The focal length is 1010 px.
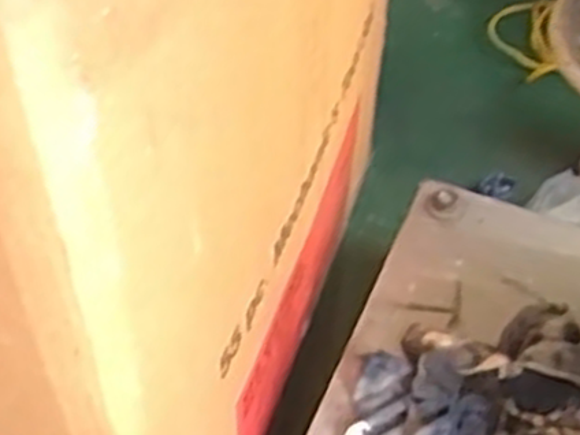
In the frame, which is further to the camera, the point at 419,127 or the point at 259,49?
the point at 419,127

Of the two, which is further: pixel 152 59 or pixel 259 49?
pixel 259 49

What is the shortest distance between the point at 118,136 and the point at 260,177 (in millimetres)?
186

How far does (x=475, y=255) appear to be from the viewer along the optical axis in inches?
30.18

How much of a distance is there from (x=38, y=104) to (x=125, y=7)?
0.041m

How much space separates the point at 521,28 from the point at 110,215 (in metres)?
0.840

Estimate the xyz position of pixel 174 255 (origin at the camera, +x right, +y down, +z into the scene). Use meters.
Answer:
(-0.047, 0.015, 0.415)

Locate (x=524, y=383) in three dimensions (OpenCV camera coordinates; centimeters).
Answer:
(14.8, 10.5, 62.8)

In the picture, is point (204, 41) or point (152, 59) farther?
point (204, 41)

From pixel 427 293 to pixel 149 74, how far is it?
0.459 meters

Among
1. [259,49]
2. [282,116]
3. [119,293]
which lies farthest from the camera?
[282,116]

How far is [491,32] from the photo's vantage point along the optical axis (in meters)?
1.106

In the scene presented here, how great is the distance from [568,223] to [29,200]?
24.14 inches

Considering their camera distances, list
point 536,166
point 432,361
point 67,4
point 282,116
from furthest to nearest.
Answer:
point 536,166 > point 432,361 > point 282,116 > point 67,4

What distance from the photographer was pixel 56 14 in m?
0.270

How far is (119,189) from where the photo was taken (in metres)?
0.346

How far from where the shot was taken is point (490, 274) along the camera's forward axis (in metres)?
0.753

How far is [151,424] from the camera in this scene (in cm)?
44.5

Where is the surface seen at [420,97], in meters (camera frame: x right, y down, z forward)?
(0.141, -0.129, 1.087)

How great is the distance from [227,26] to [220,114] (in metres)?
0.038

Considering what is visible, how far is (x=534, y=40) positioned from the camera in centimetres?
109.0

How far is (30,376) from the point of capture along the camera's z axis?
392mm

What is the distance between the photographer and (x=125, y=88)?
32.0cm
